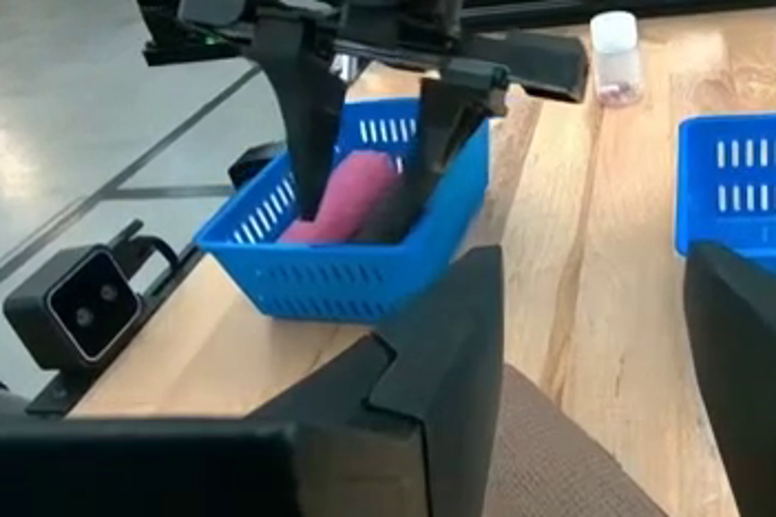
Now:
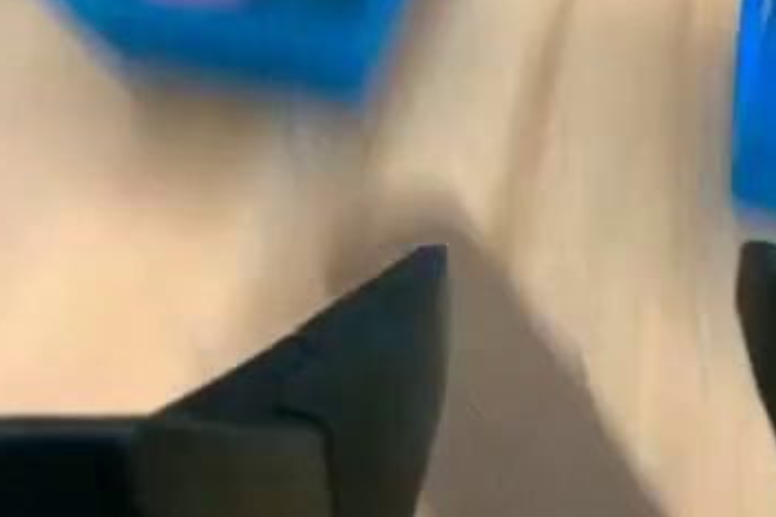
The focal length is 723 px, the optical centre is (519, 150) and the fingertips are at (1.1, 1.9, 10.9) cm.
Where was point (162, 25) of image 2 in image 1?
[286, 270]
